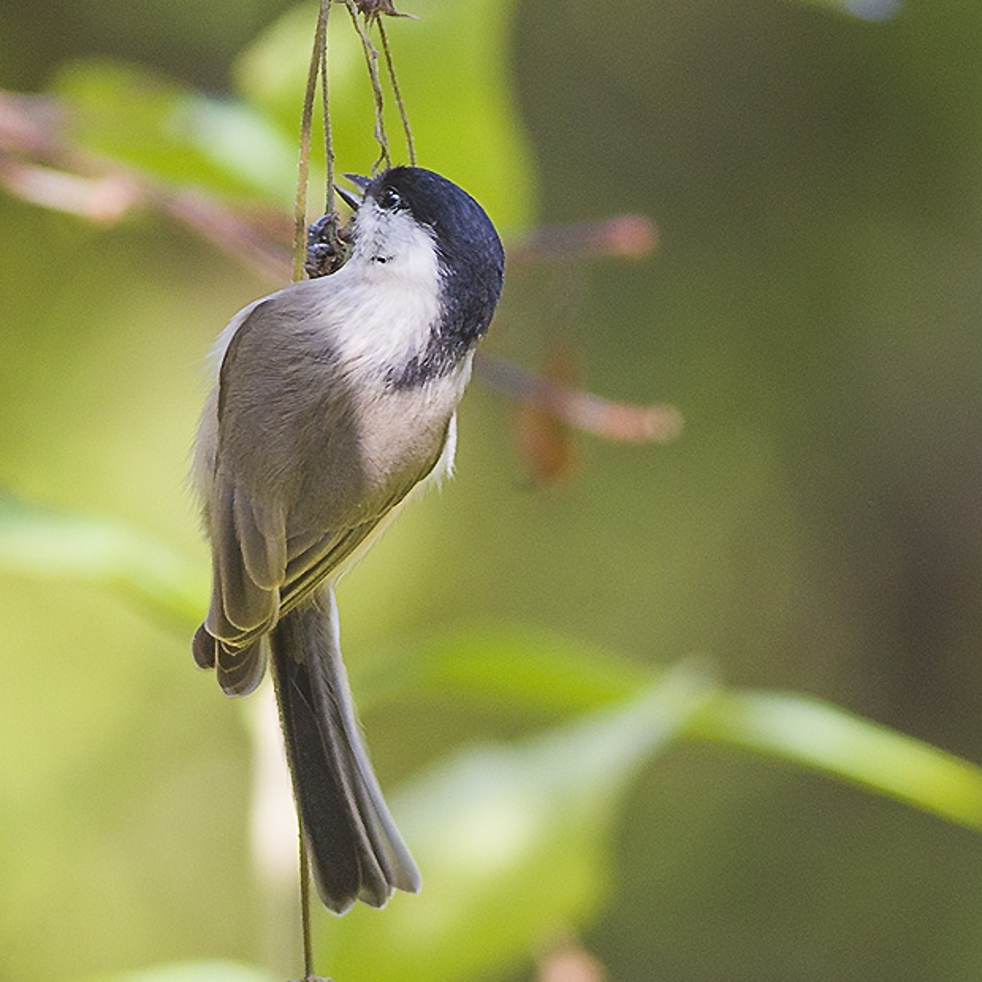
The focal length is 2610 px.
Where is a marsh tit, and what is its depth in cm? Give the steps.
Position in the image: (336, 482)
Edge pixels: (325, 902), (385, 171)
Apparent size = sqrt((385 - 325)**2 + (902 - 171)**2) = 733 px
Actual size ~ 10.0 cm
Depth = focal length * actual size / apparent size = 2610 * 10.0 / 733 = 35.6 cm
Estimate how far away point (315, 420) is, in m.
0.358
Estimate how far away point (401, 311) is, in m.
0.361
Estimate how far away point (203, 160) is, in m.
0.524
